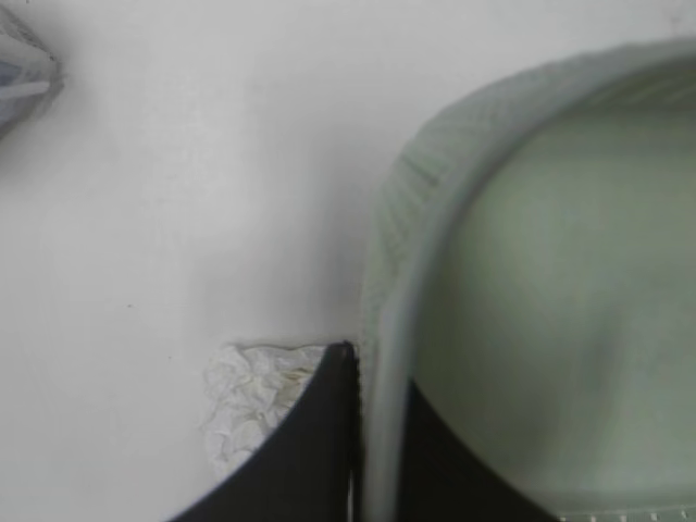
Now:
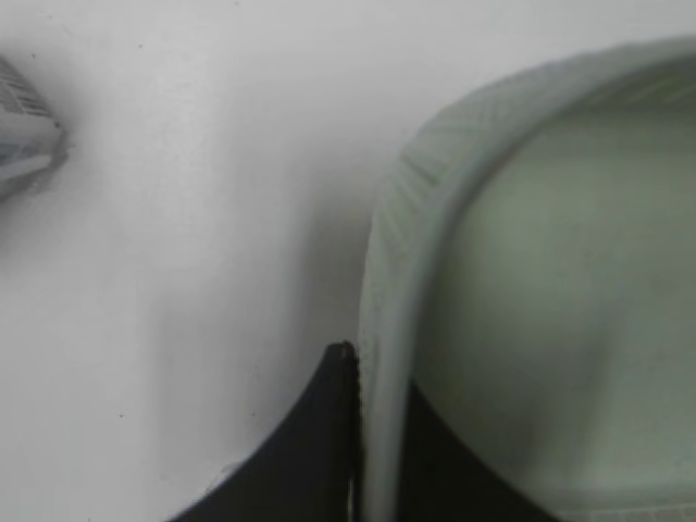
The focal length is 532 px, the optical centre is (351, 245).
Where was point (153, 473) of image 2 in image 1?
[160, 360]
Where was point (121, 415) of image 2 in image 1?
[128, 310]
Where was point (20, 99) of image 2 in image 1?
[19, 32]
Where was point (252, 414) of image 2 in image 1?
[241, 304]
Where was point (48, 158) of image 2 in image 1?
[46, 85]
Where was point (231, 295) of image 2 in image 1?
[213, 200]
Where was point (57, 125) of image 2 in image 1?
[51, 58]
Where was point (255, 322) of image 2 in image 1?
[235, 223]
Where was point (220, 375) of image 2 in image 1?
[210, 271]
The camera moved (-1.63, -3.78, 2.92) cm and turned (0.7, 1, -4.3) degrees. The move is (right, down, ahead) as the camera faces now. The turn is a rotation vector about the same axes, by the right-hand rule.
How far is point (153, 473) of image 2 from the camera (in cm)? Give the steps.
In image 1: (160, 360)
Lens distortion: small
Without the rotation = (160, 360) rotated by (-0.7, -1, 4.3) degrees = (141, 352)
Parallax in y = 352 - 473 = -121 px
Pixels from centre = 352 - 245 = 107 px
Depth = (focal length × move down - pixels from centre × move ahead) / parallax = (532 × (-3.78) - 107 × 2.92) / (-121) = (-2010.96 - 312.44) / (-121) = -2323.4 / (-121) = 19.2 cm
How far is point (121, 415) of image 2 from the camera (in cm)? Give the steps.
In image 1: (128, 310)
Lens distortion: small
Without the rotation = (128, 310) rotated by (-0.7, -1, 4.3) degrees = (112, 300)
Parallax in y = 300 - 415 = -115 px
Pixels from centre = 300 - 245 = 55 px
Depth = (focal length × move down - pixels from centre × move ahead) / parallax = (532 × (-3.78) - 55 × 2.92) / (-115) = (-2010.96 - 160.6) / (-115) = -2171.56 / (-115) = 18.9 cm
